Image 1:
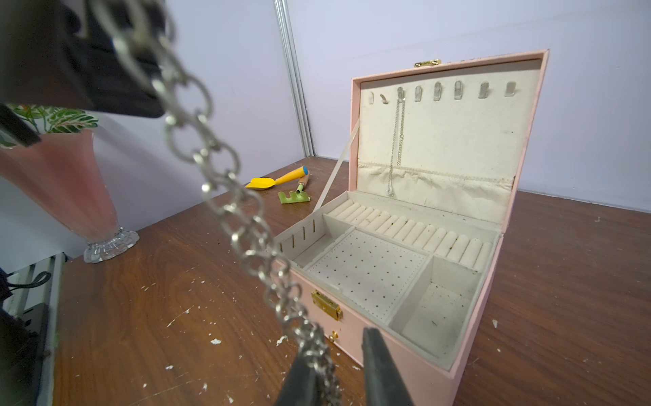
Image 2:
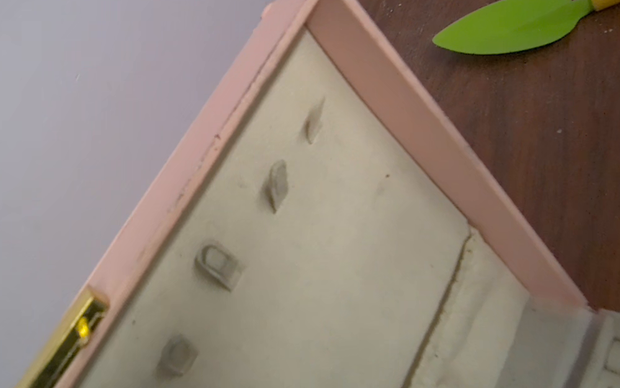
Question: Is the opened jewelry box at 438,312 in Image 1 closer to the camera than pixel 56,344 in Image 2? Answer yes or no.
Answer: No.

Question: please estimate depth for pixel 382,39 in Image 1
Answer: 22.7 inches.

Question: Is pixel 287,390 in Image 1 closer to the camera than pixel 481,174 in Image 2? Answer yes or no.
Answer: Yes.

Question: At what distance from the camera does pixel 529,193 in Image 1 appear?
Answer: 18.9 inches.

